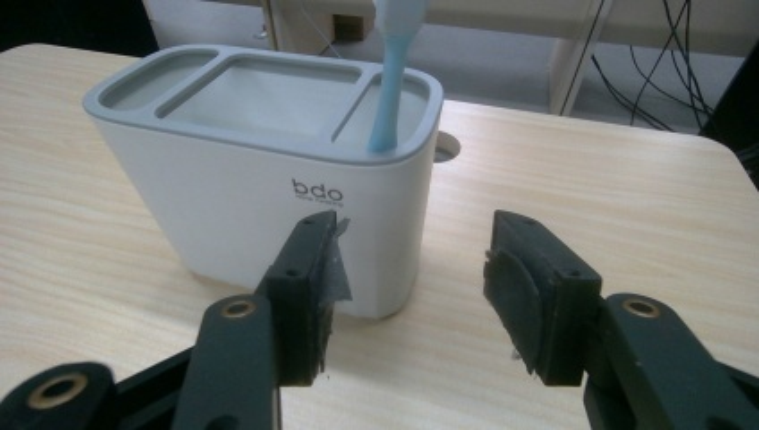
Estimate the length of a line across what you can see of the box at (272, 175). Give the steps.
Physical span ≈ 13.9 cm
Endpoints: (114, 152), (426, 198)
Span in the image = √((426 − 114)² + (198 − 152)²) = 315 px
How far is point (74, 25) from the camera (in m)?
1.225
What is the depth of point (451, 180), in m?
0.307
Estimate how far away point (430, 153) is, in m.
0.155
